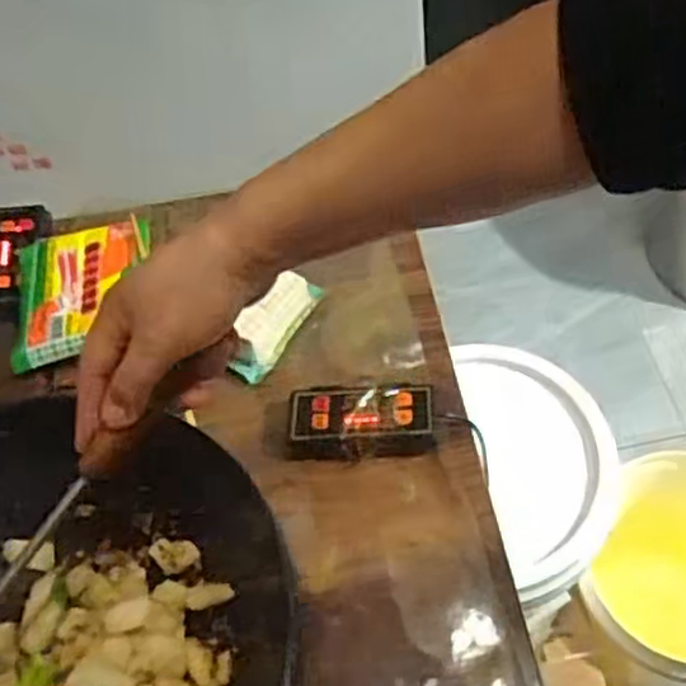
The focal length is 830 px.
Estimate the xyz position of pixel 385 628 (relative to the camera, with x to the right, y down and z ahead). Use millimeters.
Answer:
(34, 215, 645)

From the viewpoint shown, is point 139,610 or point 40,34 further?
point 40,34

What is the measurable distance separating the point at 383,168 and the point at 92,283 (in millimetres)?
452

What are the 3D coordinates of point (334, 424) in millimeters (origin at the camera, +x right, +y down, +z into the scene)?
(-5, 70, 726)

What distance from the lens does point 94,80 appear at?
168.8 centimetres

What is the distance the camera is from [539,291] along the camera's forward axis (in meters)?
1.811

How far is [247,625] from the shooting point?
572 mm

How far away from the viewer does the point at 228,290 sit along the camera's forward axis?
46.6 centimetres

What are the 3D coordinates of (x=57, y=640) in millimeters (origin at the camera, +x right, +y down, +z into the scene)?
(-177, 187, 562)

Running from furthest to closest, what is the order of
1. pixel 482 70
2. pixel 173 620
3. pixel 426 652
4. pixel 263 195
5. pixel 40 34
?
1. pixel 40 34
2. pixel 426 652
3. pixel 173 620
4. pixel 263 195
5. pixel 482 70

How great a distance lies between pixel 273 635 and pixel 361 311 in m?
0.346

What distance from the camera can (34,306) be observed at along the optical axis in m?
0.804

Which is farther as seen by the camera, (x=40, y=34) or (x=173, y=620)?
(x=40, y=34)

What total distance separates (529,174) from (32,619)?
42.4 centimetres

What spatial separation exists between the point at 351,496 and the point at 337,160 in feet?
1.143

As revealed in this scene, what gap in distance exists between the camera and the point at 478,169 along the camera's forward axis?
441 millimetres

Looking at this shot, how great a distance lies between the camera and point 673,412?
5.191 feet

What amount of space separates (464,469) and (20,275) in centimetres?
47.2

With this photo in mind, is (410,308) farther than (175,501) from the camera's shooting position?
Yes

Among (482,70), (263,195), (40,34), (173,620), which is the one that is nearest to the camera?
(482,70)

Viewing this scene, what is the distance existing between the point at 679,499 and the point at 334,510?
0.834 meters

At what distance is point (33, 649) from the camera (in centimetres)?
56.6

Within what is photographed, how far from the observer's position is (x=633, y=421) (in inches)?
62.00
